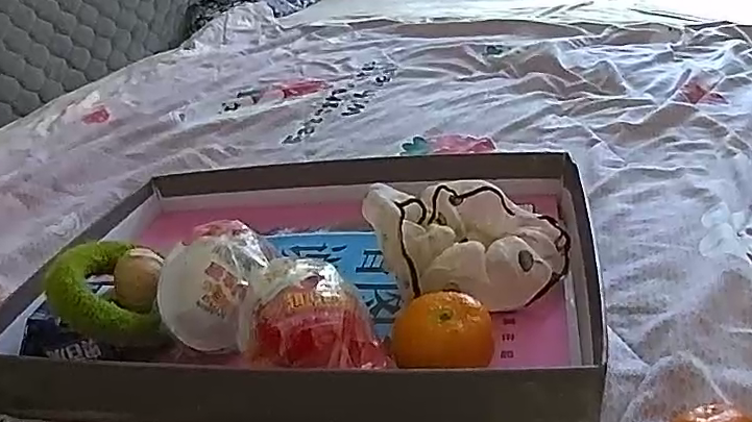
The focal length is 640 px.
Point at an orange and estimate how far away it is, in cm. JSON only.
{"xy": [446, 329], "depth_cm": 23.9}
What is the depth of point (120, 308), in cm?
26.6
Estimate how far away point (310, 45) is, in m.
0.882
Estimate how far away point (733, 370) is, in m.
0.255
